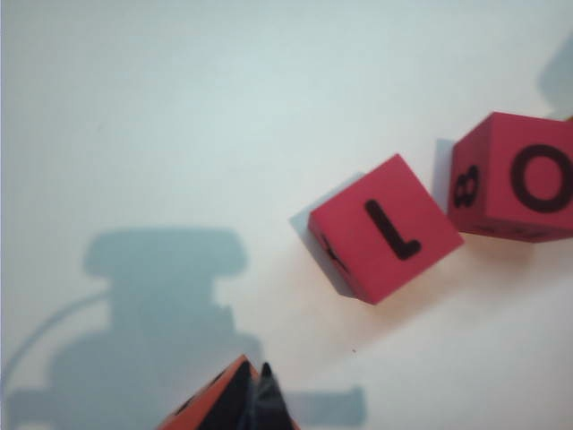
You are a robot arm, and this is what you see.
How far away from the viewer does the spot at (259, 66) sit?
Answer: 25.2 cm
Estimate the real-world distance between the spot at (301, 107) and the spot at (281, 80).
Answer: 2.2 cm
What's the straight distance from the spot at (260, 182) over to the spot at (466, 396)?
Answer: 16.4 cm
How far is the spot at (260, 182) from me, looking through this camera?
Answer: 24.1 cm
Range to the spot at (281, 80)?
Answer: 25.1 cm
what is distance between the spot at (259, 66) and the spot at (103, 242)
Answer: 14.1 cm
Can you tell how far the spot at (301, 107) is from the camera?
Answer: 24.8 cm
